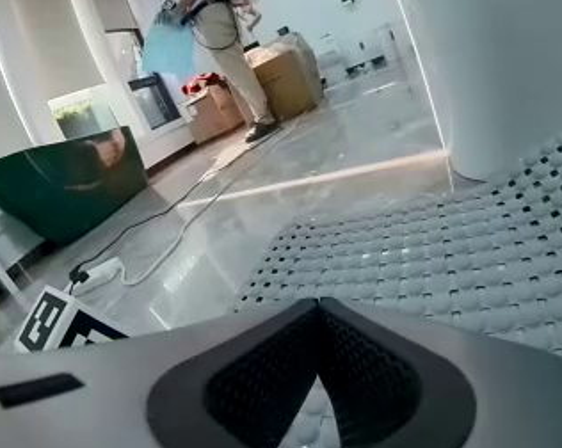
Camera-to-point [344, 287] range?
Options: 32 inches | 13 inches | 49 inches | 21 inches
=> 13 inches
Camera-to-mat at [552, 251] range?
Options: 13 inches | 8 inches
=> 8 inches
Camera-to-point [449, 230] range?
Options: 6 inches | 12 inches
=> 12 inches
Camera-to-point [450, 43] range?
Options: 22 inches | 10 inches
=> 10 inches
